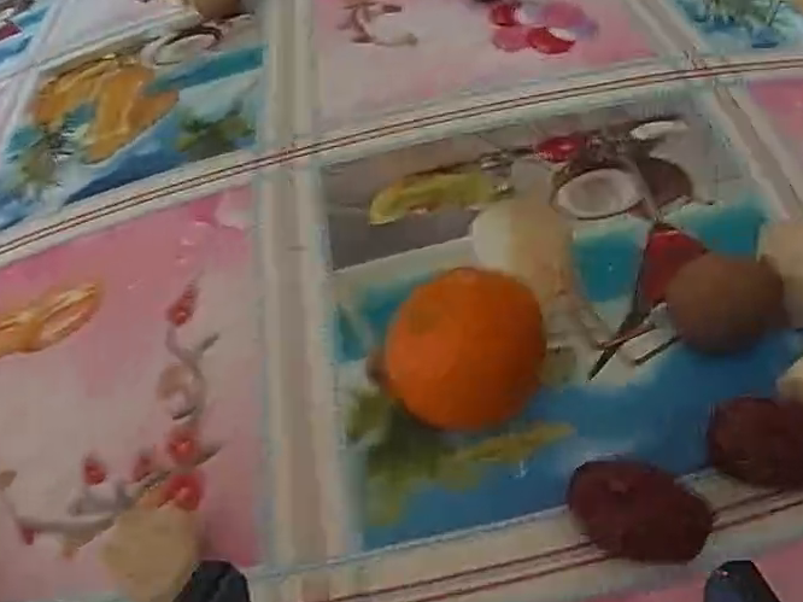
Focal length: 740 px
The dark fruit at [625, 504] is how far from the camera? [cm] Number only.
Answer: 13.7
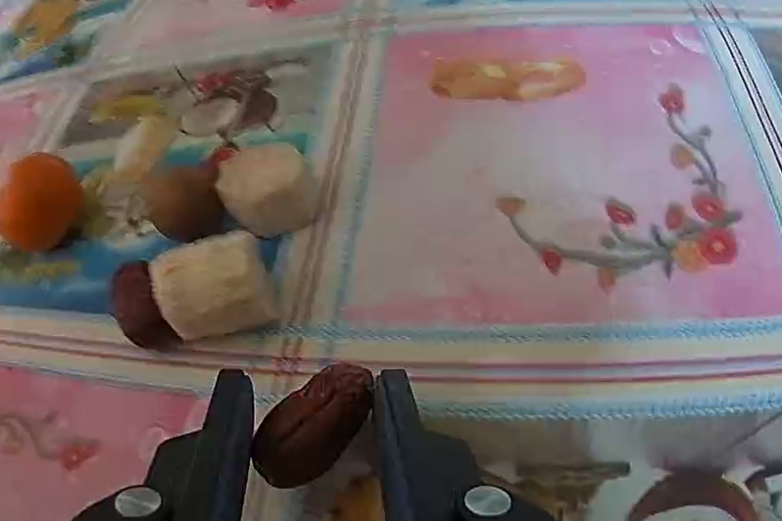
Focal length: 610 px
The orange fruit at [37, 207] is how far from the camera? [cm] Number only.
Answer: 17.9
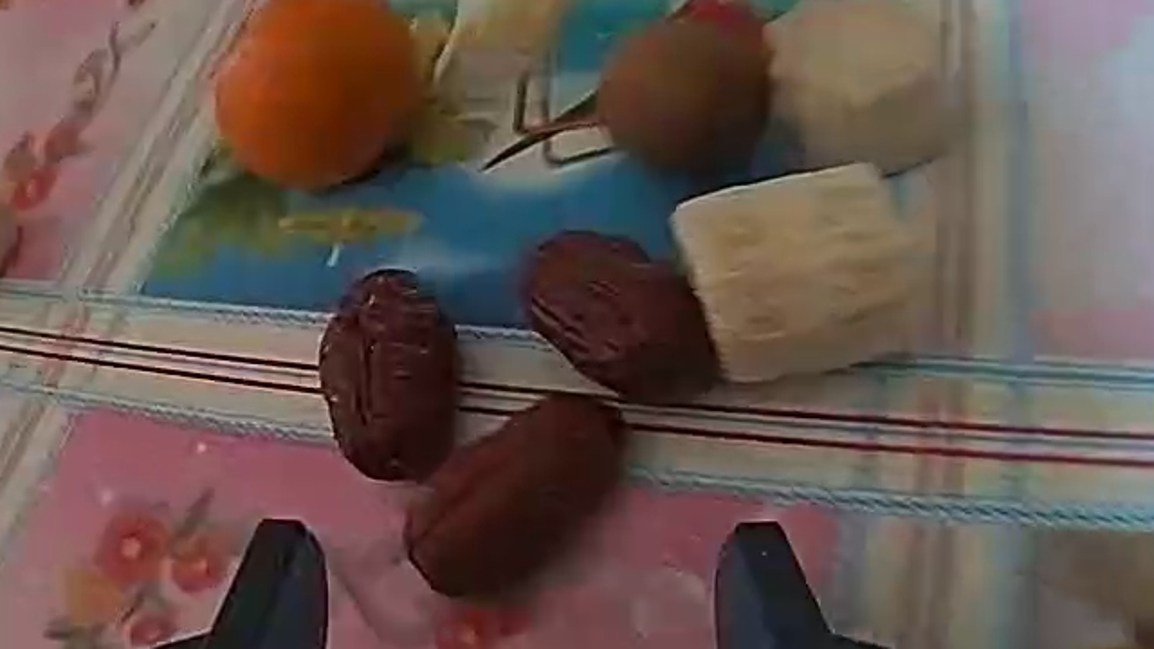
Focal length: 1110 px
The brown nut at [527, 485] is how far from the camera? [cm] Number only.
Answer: 12.6
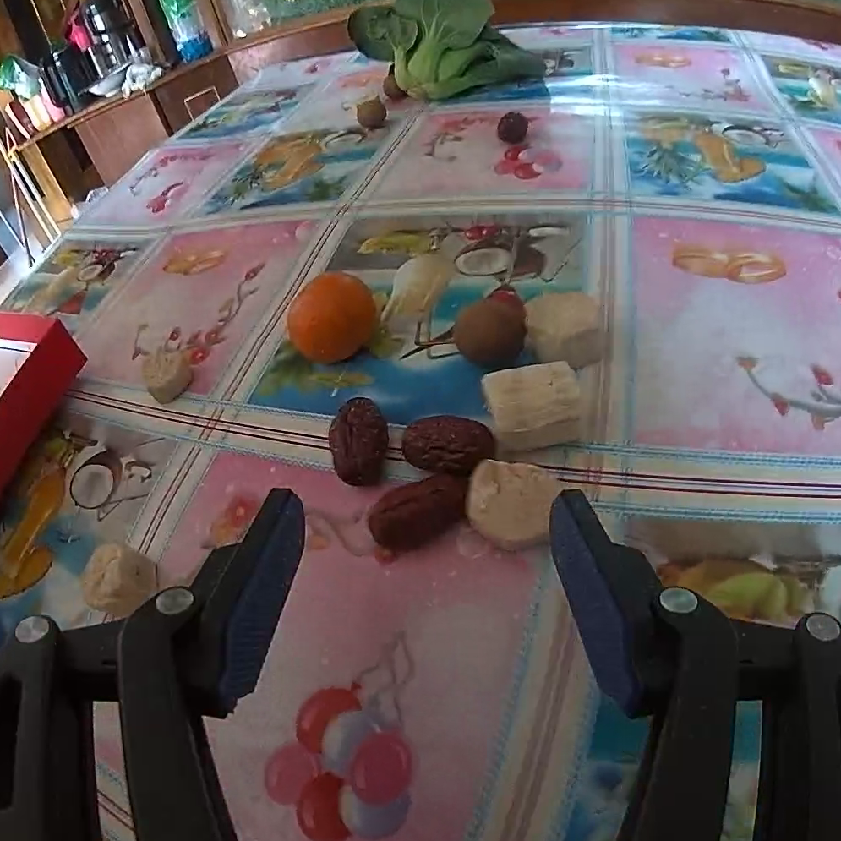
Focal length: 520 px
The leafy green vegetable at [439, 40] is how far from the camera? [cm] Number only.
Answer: 33.8
